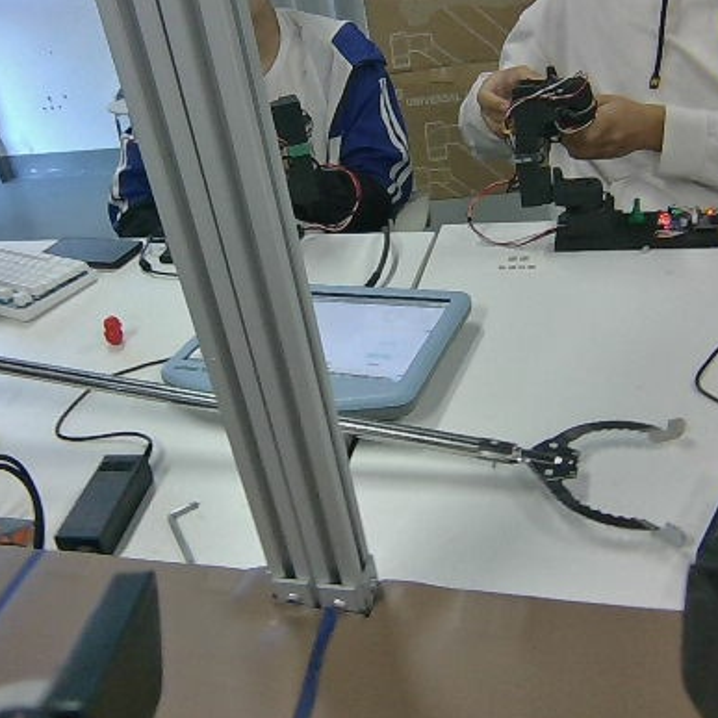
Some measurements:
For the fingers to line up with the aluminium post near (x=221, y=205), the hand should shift 76 mm to the left.
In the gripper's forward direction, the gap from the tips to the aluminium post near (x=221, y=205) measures 265 mm.
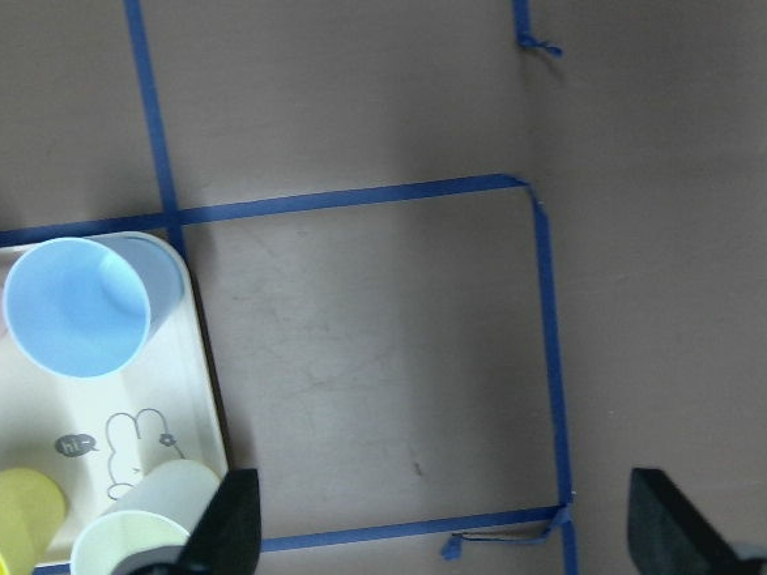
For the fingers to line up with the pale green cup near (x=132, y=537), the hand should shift 193 mm to the left.
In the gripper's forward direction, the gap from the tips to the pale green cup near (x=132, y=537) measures 222 mm.
